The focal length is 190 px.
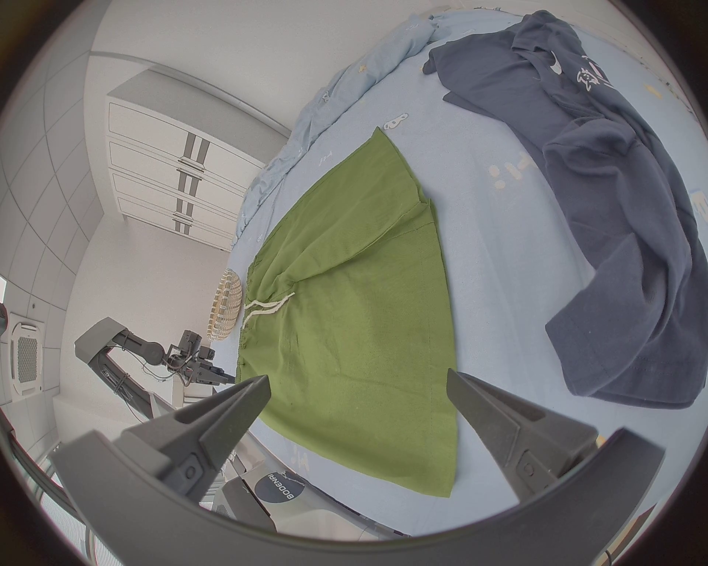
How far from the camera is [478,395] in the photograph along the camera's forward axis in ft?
0.20

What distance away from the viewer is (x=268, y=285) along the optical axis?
372 millimetres

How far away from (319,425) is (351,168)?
40.7 centimetres

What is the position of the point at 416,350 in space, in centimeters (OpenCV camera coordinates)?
(5.5, 5.8, 15.5)

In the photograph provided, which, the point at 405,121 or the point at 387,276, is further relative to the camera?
the point at 405,121

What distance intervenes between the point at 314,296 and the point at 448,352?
201 mm

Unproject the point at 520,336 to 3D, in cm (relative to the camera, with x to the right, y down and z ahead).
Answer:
(11.8, 3.8, 10.3)

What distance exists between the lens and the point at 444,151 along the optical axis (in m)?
0.19

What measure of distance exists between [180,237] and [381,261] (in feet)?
9.40

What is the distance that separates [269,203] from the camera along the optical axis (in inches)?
29.46

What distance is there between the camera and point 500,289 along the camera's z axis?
4.80 inches

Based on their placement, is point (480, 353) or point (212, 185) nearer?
point (480, 353)

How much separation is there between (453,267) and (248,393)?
0.555ft

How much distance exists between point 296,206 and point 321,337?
1.136 ft

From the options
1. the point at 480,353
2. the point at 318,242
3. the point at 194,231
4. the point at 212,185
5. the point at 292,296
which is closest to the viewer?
the point at 480,353

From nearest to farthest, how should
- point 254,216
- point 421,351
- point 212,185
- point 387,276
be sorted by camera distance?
point 421,351 → point 387,276 → point 254,216 → point 212,185

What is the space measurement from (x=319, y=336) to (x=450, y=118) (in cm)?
35.3

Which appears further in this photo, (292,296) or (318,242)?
(292,296)

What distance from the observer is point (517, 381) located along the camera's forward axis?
0.10 metres

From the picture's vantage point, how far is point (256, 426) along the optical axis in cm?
33.1

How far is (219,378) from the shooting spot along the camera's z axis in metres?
0.39

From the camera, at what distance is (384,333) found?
181 millimetres

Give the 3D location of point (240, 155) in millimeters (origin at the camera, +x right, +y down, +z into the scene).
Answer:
(-809, -933, 1106)
